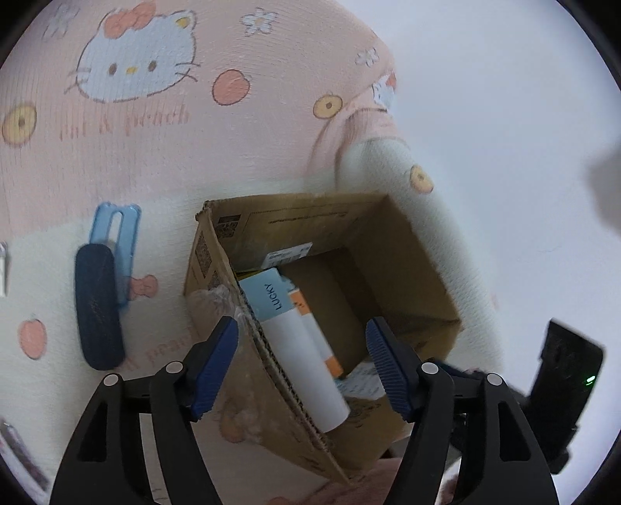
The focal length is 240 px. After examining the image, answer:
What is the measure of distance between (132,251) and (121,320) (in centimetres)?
10.0

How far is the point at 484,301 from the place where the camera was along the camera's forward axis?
29.8cm

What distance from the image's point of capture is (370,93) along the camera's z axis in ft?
1.288

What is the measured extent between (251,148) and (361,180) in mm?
213

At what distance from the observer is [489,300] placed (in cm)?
30.1

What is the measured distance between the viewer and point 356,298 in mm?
430

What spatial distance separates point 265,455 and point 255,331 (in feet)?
0.790

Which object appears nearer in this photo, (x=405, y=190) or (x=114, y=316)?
(x=114, y=316)

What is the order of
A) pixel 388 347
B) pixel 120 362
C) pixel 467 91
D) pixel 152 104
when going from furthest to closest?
pixel 467 91 → pixel 152 104 → pixel 120 362 → pixel 388 347

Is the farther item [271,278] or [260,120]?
[260,120]

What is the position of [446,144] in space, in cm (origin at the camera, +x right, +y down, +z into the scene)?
(26.7, -22.0, 36.1)

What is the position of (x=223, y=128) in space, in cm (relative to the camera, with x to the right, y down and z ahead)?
(-14.6, -22.7, 35.0)

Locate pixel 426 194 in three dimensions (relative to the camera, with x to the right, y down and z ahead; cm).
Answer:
(19.7, -10.6, 34.8)

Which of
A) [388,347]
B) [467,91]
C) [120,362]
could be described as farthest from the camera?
[467,91]

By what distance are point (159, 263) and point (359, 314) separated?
35.3cm

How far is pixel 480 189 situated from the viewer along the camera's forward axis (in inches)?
13.28

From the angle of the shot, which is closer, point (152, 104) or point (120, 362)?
point (120, 362)

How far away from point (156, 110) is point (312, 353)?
1.277 ft

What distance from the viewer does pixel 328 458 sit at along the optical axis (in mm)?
121

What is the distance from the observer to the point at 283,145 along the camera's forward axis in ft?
1.446

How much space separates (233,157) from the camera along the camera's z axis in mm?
396

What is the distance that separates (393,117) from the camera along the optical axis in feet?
1.337

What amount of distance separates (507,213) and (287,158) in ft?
1.470
